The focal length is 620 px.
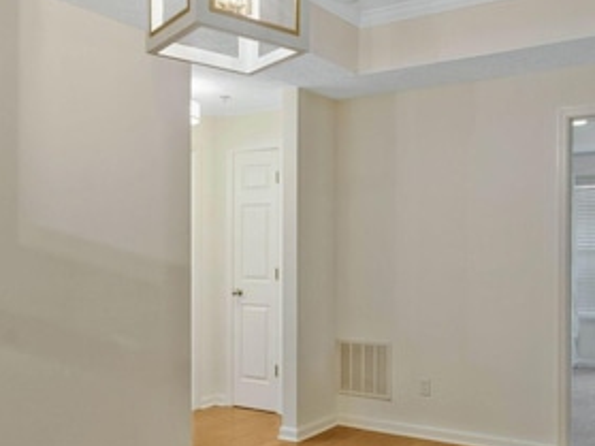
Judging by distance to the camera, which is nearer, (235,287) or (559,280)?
(559,280)

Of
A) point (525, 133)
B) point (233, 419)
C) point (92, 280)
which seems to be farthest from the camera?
point (233, 419)

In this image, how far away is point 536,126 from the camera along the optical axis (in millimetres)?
3779

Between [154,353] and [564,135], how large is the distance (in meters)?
2.70

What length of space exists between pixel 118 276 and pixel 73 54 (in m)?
1.06

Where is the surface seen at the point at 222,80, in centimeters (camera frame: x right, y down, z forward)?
(-47, -97, 448)

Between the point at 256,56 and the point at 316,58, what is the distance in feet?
5.64

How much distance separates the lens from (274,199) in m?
5.27

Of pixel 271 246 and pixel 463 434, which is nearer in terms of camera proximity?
pixel 463 434

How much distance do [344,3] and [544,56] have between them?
1.21 meters

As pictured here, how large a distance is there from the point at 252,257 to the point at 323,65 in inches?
79.9

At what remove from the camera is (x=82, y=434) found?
3078 mm

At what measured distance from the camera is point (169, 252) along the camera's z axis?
3.52 m

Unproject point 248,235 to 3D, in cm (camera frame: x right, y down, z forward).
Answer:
(-37, 12, 543)

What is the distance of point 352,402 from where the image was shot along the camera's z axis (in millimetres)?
4550

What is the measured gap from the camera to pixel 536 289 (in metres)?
3.71

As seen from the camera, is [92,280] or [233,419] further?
[233,419]

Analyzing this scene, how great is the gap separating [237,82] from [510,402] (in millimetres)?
2860

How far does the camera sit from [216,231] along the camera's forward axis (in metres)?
5.63

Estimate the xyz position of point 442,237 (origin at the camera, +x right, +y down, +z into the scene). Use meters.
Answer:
(1.02, 0.11, 4.16)

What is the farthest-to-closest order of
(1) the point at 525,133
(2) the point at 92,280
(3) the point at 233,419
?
(3) the point at 233,419 → (1) the point at 525,133 → (2) the point at 92,280

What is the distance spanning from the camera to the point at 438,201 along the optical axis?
4.19 m

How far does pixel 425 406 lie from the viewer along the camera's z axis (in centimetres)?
417
